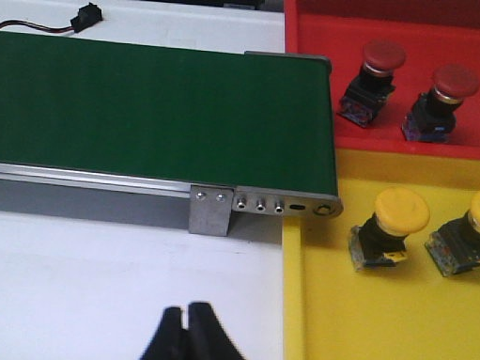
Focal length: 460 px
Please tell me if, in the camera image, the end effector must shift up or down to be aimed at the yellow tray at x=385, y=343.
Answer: down
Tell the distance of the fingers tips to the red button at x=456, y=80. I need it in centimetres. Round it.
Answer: 39
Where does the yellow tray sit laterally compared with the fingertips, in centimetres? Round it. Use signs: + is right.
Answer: +15
